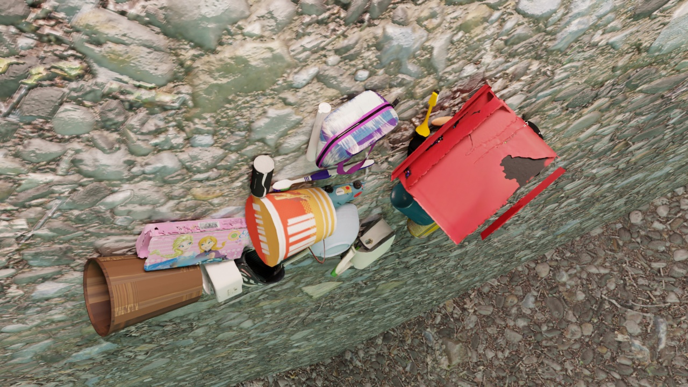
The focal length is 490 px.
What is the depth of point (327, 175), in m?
0.842
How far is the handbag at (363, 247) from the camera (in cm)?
118.3
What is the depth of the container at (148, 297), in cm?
87.7
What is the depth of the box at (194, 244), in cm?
87.1
